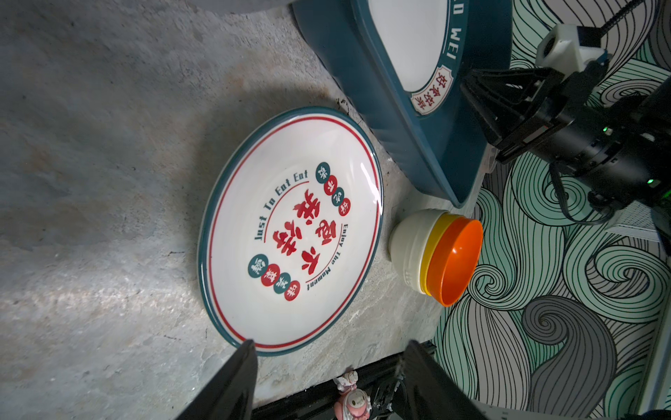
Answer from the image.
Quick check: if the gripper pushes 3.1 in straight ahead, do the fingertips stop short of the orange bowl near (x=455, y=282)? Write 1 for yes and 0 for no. 1
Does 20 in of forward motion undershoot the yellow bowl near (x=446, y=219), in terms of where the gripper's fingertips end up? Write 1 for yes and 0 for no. 0
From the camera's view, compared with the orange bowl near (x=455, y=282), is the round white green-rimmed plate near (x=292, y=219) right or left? Left
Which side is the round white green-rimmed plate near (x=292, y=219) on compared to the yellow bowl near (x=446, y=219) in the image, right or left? Left
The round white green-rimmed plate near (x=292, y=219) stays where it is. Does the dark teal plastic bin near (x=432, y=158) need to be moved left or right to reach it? Left
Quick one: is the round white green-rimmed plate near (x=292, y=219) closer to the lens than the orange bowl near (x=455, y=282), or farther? Closer
